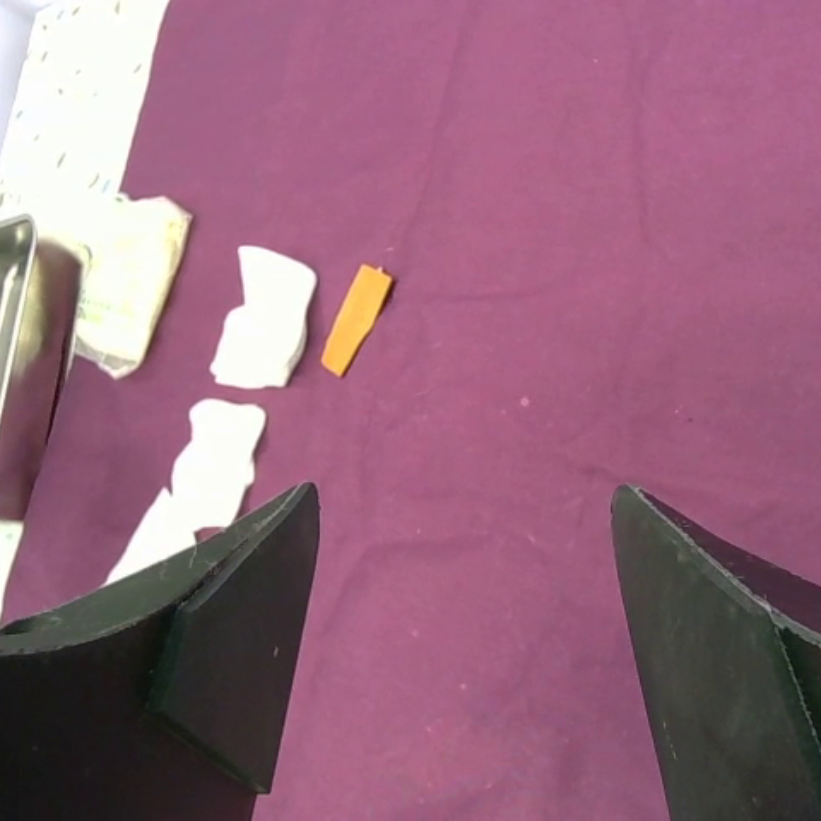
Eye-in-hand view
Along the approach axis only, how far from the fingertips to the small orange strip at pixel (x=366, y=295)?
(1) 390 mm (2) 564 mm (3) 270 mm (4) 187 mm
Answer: 4
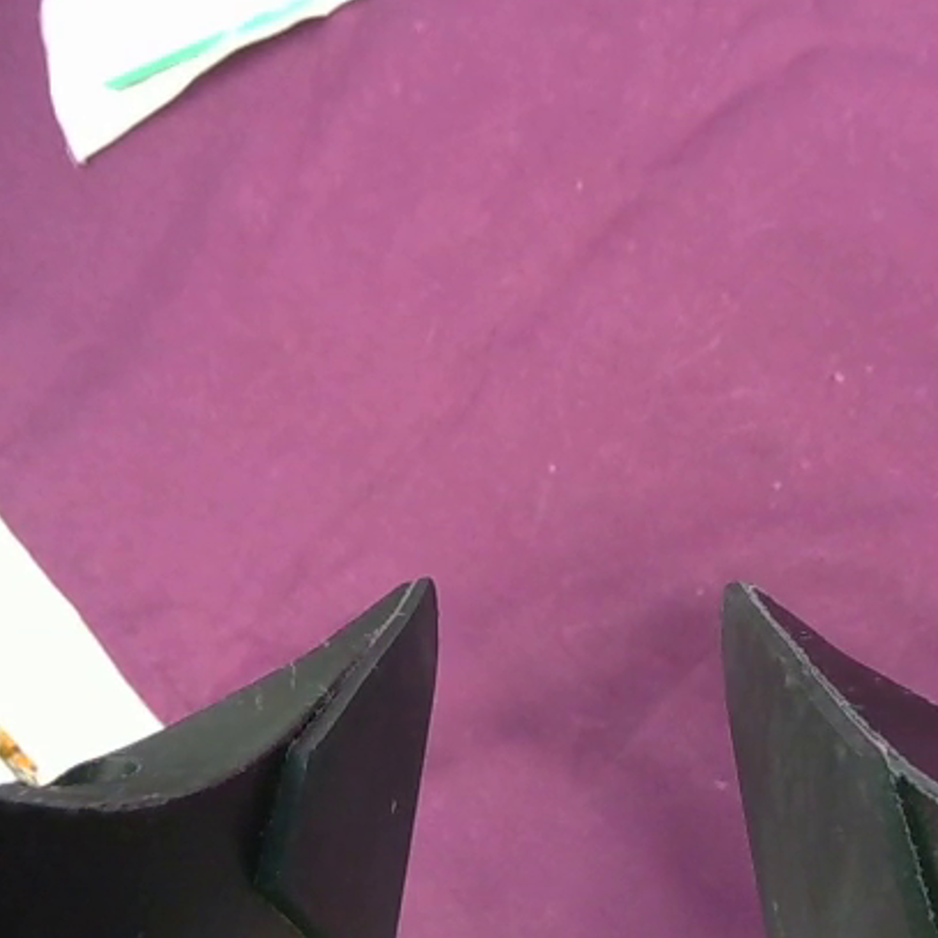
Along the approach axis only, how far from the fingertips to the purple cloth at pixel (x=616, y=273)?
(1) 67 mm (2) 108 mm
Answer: 2
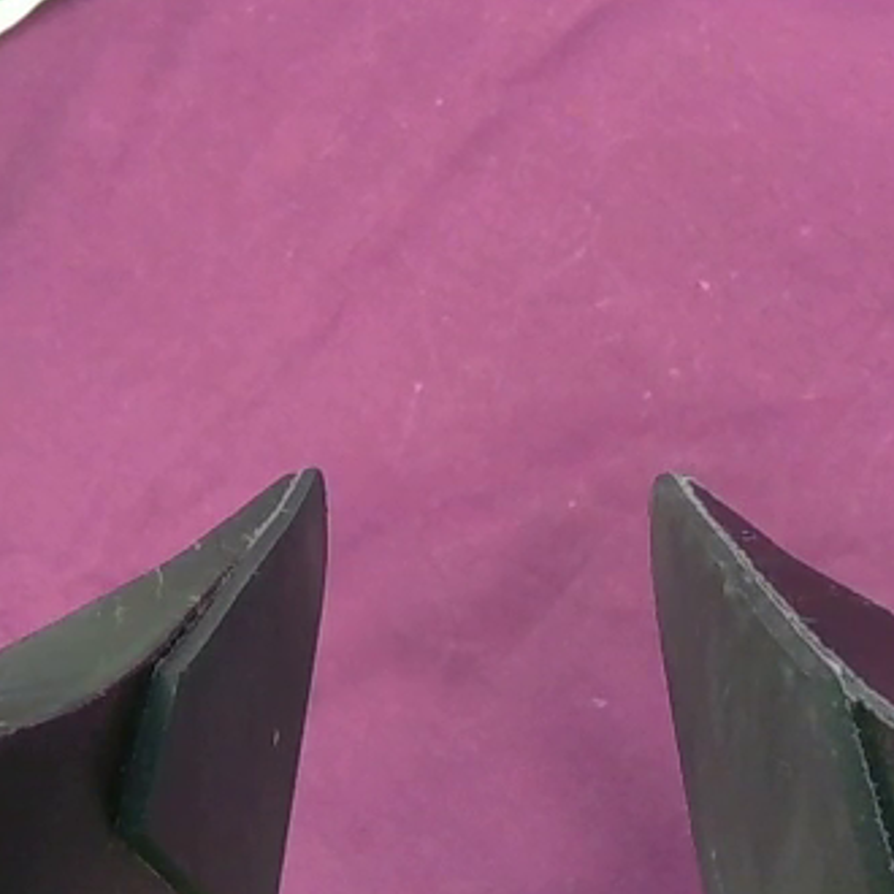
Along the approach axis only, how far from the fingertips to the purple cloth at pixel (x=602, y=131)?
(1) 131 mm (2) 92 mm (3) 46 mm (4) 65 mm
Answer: 1
